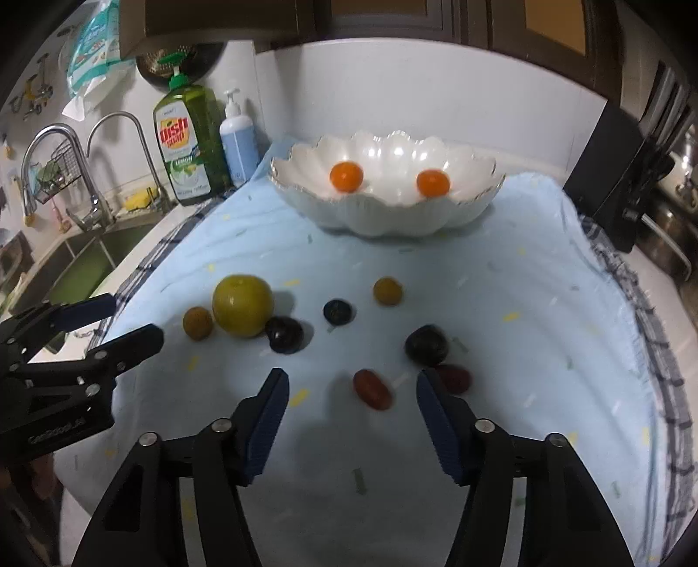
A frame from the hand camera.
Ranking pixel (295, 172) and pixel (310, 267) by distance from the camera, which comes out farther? Pixel (295, 172), by depth.
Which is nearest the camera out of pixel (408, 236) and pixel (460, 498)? Pixel (460, 498) sits closer.
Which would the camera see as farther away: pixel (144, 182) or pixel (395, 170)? Pixel (144, 182), it's more distant.
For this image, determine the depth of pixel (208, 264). Its depth is about 10.3 in.
